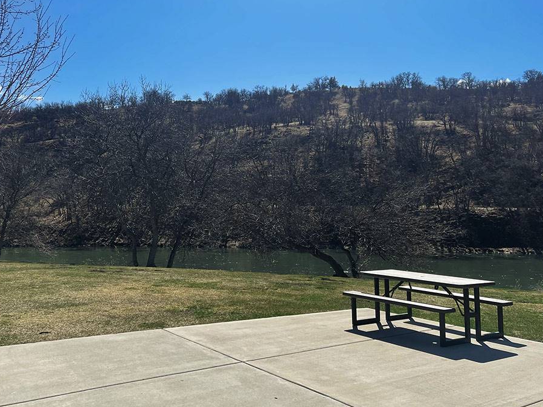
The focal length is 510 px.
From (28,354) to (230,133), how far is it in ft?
97.3

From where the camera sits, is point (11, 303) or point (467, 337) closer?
point (467, 337)

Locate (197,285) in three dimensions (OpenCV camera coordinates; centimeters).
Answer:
(-165, 184, 1157)

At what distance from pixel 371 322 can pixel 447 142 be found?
76981 millimetres

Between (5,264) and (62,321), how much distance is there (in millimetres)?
10898

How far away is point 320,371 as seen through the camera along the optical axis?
4756mm

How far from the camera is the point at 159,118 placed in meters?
24.3

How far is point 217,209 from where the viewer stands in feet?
79.1

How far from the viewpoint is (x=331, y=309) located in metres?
8.44

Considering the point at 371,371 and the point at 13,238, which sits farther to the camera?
the point at 13,238

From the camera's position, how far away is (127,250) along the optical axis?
4107 centimetres

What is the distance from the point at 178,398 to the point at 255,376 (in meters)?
0.83

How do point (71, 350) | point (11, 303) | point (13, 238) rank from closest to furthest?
point (71, 350) → point (11, 303) → point (13, 238)

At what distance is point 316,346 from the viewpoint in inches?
227

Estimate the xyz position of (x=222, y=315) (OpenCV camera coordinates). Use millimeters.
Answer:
(-731, 1677, 7703)

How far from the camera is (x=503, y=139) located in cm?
7327

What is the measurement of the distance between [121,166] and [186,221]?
3865 millimetres

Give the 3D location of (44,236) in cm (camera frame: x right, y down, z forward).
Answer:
(-1469, 213, 3355)

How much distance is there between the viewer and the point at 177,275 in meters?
14.3

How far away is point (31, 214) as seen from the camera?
3565 cm

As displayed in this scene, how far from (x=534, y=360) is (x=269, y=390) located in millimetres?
2872

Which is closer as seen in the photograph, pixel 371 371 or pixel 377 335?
pixel 371 371

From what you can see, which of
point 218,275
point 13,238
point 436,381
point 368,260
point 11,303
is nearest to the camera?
point 436,381
